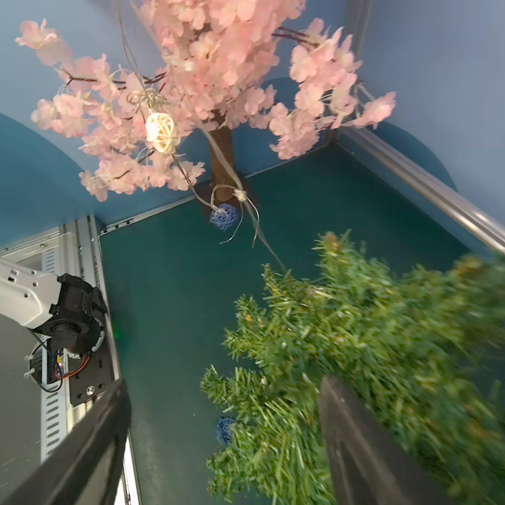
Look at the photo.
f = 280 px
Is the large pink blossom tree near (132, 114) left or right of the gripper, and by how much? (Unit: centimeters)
Left: 11.6 cm.
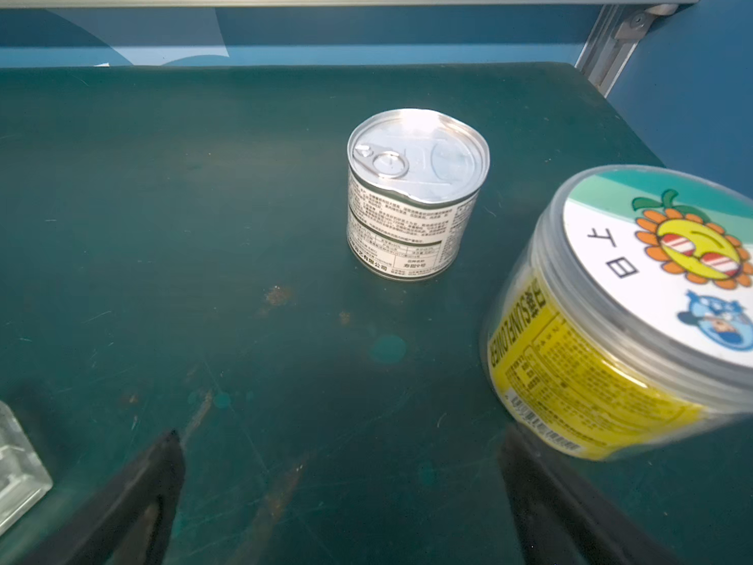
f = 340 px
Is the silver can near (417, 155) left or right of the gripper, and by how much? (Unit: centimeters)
Right: 4.6 cm.
